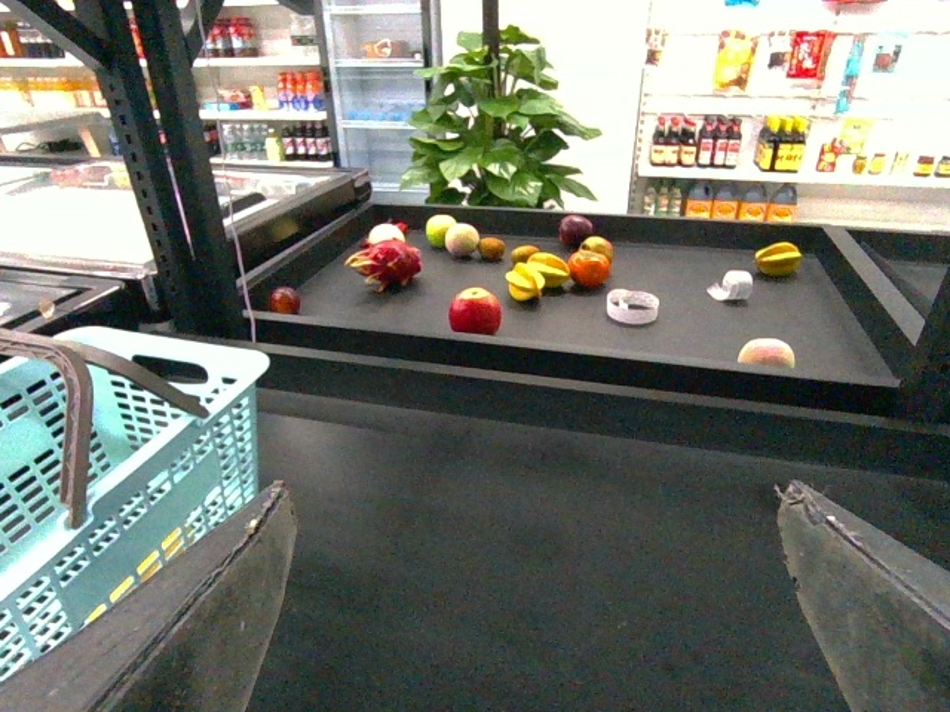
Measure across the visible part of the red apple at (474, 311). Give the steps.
Real size ≈ 9.7 cm
Edges: (449, 311), (502, 311)
Apparent size = 502 − 449 = 53 px
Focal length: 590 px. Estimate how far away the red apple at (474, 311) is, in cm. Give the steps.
Depth = focal length × real size / apparent size = 590 × 9.7 / 53 = 108.0 cm
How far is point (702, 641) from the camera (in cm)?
54.1
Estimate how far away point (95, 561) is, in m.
0.414
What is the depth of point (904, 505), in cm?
67.7
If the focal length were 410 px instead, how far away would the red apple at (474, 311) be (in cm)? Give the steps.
Depth = focal length × real size / apparent size = 410 × 9.7 / 53 = 75.0 cm
